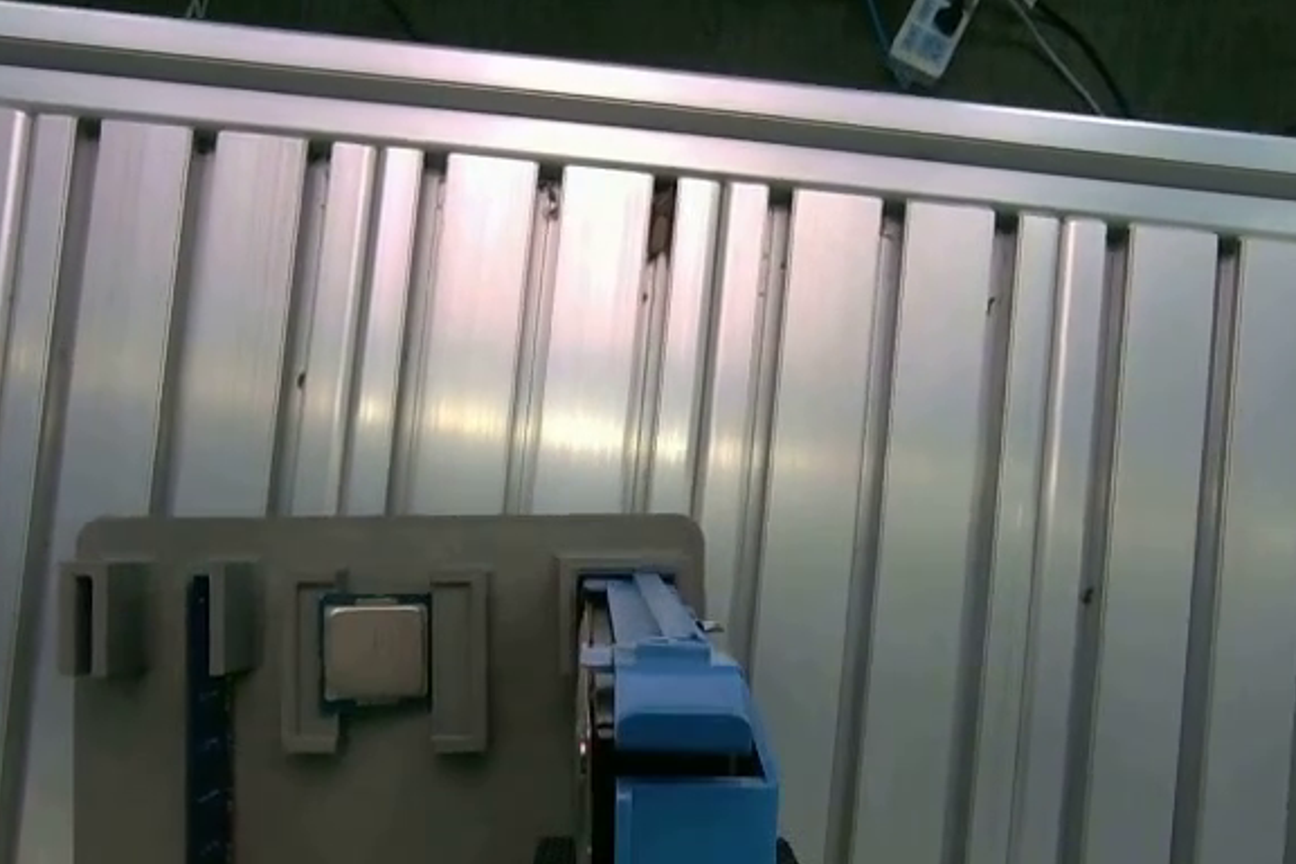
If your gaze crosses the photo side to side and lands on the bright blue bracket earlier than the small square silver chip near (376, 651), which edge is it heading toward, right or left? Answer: Left
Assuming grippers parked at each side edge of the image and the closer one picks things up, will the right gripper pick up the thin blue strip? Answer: No
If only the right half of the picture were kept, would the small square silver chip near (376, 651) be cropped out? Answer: Yes
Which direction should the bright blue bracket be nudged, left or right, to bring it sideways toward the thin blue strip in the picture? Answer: Left
